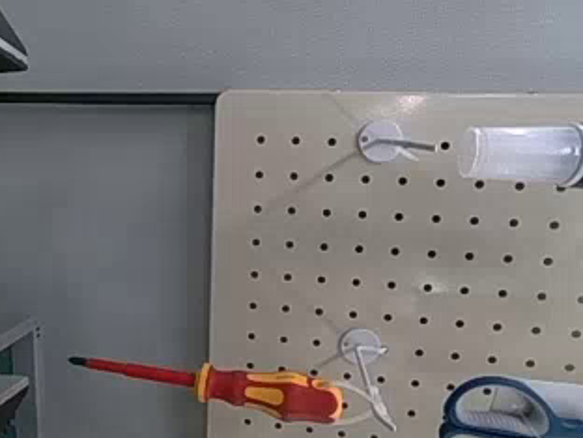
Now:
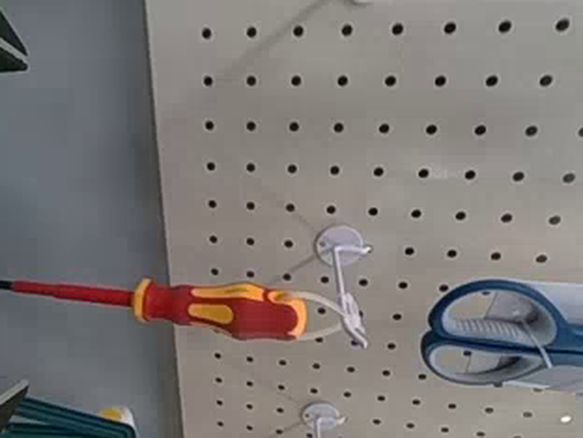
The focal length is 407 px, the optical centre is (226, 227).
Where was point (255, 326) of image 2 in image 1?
[301, 409]
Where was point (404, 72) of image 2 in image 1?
[408, 211]
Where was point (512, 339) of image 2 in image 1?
[515, 430]
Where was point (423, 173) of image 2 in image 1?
[427, 287]
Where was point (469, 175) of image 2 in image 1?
[464, 290]
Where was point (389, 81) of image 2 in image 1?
[398, 217]
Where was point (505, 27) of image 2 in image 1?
[480, 184]
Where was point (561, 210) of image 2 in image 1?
[540, 322]
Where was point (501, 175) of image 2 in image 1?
[489, 291]
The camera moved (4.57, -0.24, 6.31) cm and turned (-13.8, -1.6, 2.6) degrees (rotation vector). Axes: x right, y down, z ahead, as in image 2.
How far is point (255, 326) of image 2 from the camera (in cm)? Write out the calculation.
Match in image 1: (301, 409)
Lens distortion: small
Corrected for the turn = (301, 409) rotated by (13.8, 1.6, -2.6) degrees = (313, 298)
Disparity in x = 313 - 255 = 58 px
Pixels from centre = 313 - 226 = 87 px
Depth = (focal length * move right - pixels from centre * move ahead) / disparity = (407 * 4.57 - 87 * 6.31) / 58 = (1859.99 - 548.97) / 58 = 1311.02 / 58 = 22.6 cm
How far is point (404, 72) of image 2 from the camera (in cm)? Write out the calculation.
Match in image 1: (408, 211)
Lens distortion: small
Corrected for the turn = (408, 211) rotated by (13.8, 1.6, -2.6) degrees = (427, 100)
Disparity in y = 100 - 72 = 28 px
Pixels from centre = 100 - 227 = -127 px
Depth = (focal length * move down - pixels from centre * move ahead) / disparity = (407 * (-0.24) - (-127) * 6.31) / 28 = (-97.68 - (-801.37)) / 28 = 703.69 / 28 = 25.1 cm
